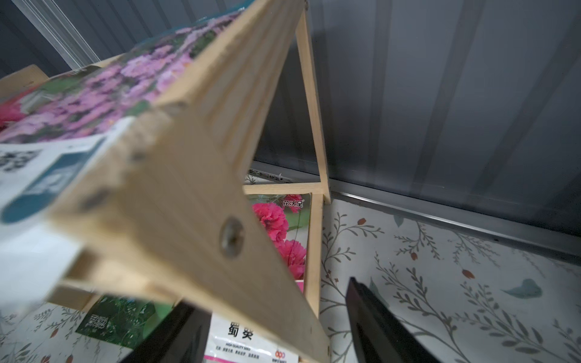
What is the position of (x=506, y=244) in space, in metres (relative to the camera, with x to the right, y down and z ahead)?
(0.230, 0.063, 0.207)

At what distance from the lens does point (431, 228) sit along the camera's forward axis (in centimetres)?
23.2

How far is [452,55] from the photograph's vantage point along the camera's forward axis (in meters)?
0.173

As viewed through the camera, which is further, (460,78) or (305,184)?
(305,184)

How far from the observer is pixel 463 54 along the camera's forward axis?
0.169 meters

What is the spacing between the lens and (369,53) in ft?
0.669

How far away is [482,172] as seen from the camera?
0.222m

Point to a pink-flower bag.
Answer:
(109, 94)

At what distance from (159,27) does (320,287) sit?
1.370 feet

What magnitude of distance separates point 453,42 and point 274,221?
0.238m

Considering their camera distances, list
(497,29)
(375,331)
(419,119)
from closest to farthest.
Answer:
(375,331), (497,29), (419,119)

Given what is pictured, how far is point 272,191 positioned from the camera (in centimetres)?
29.8

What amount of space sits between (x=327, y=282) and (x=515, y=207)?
225 mm

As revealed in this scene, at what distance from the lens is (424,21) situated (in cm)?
16.7

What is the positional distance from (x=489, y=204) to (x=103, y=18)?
657 millimetres

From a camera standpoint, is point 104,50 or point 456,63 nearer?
point 456,63

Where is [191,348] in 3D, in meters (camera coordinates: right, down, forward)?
(-0.030, 0.054, 0.069)

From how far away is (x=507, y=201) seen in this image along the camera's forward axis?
0.752 feet
